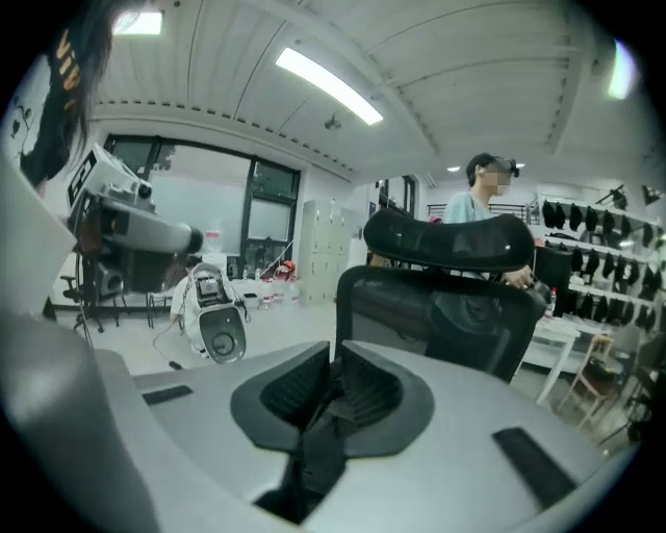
| camera range to the surface at (x=460, y=144) | 5.3 feet |
| the surface at (x=269, y=152) depth value | 7.2 feet |
| sensor-to-surface at (x=386, y=244) distance | 1.1 feet |
| the surface at (x=291, y=195)/the surface at (x=200, y=346) closer to camera | the surface at (x=200, y=346) |
| range to the surface at (x=290, y=165) | 8.6 feet |
| estimated 3D distance, the surface at (x=290, y=165) to the surface at (x=269, y=152) | 1.6 feet |
| the surface at (x=200, y=346) to the surface at (x=291, y=195) straight line | 9.1 feet |
| distance from camera to the surface at (x=311, y=314) | 7.6 feet |
